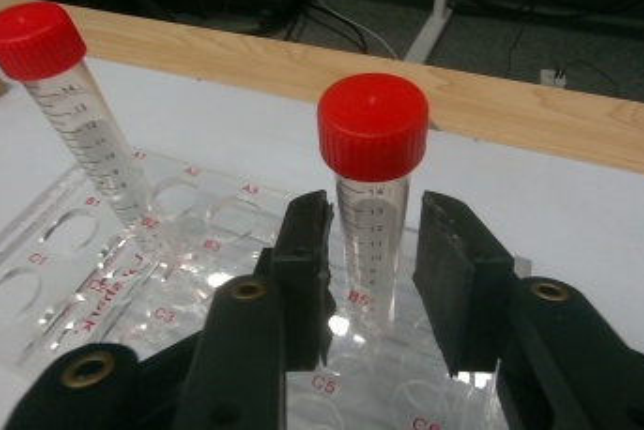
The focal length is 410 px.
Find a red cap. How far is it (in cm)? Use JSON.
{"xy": [34, 44], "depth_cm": 9.9}
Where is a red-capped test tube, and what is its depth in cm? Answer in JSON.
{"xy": [374, 106], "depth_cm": 7.4}
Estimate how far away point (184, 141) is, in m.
0.261
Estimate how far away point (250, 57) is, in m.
0.354
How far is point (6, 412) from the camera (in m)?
0.165
